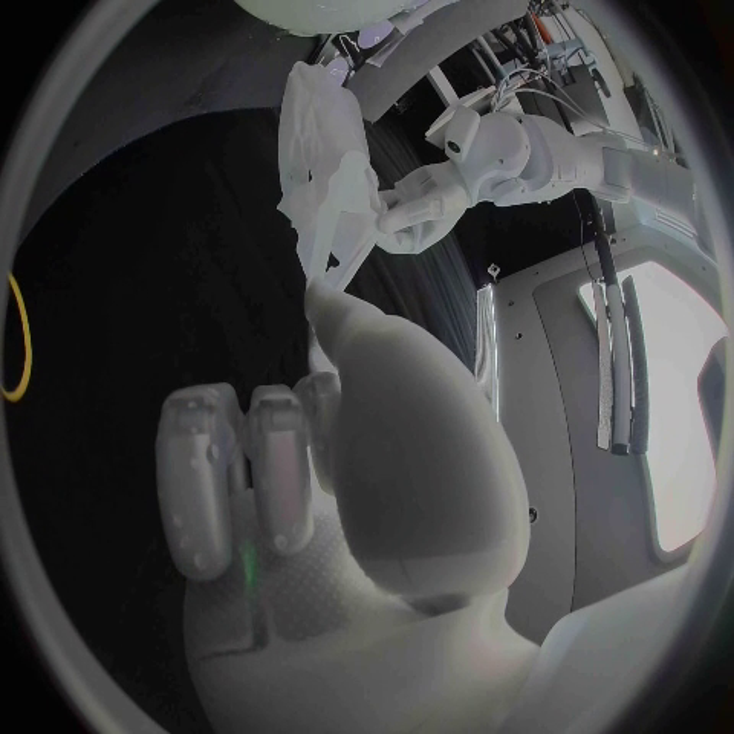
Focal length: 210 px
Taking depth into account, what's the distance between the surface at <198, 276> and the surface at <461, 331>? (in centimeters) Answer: 179.4
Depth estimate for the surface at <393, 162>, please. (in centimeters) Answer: 131.1
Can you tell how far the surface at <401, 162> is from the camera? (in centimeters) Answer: 144.2
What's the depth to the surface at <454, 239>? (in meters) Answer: 2.149
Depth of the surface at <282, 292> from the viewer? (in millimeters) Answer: 530
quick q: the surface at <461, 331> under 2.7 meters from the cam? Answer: Yep.
